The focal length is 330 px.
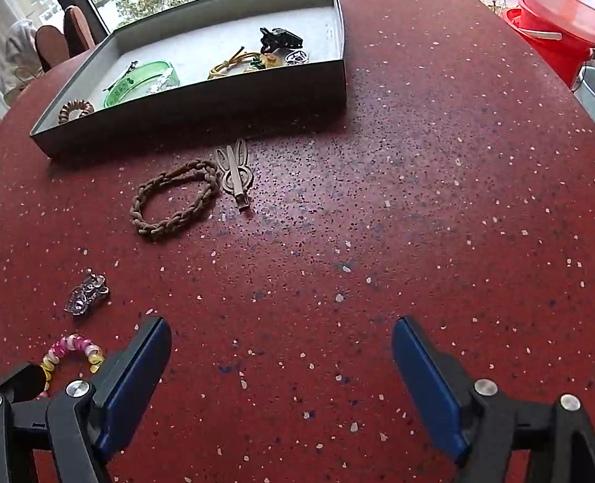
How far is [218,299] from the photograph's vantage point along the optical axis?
0.158 meters

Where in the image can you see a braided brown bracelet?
(173, 200)

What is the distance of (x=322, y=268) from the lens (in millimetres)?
157

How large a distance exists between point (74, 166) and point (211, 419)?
9.60 inches

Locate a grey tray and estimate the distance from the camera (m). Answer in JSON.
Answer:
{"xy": [203, 108], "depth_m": 0.212}

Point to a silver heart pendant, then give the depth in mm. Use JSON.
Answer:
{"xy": [87, 294], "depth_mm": 166}

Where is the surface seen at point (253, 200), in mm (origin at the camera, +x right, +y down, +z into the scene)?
(-25, -23, 184)

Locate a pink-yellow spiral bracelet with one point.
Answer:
[71, 351]

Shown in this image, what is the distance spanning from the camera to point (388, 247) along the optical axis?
0.156 meters

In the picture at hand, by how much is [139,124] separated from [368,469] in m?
0.263

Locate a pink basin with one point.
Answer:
(559, 11)

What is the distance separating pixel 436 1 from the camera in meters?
0.285

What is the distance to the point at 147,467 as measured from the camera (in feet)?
0.392

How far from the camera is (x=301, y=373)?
0.440 ft

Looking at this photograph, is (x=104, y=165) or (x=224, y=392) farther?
(x=104, y=165)

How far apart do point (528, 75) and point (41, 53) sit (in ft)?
3.810

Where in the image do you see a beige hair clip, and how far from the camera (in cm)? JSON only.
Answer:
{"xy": [237, 176], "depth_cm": 18.8}

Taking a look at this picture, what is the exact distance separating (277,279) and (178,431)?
88 millimetres

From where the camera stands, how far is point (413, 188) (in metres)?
0.169

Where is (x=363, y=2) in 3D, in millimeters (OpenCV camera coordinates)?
(78, -266, 297)

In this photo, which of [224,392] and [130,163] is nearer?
[224,392]

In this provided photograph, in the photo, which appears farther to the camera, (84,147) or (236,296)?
(84,147)

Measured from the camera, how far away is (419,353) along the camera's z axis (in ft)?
0.298
